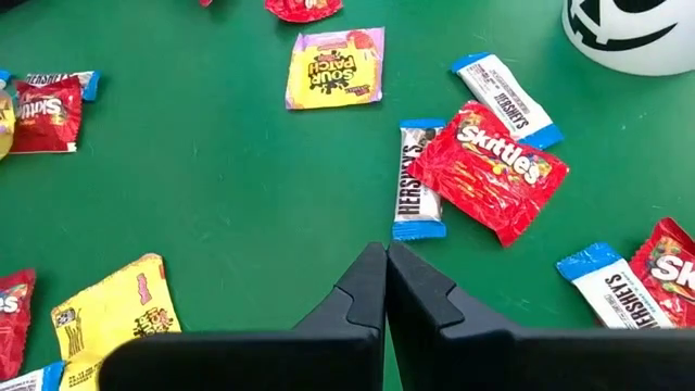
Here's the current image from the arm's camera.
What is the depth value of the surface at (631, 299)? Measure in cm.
18.6
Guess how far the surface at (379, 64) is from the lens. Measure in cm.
28.6
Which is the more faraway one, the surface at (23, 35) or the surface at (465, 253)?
surface at (23, 35)
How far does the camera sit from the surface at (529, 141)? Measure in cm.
23.6
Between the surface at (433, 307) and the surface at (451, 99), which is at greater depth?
surface at (451, 99)
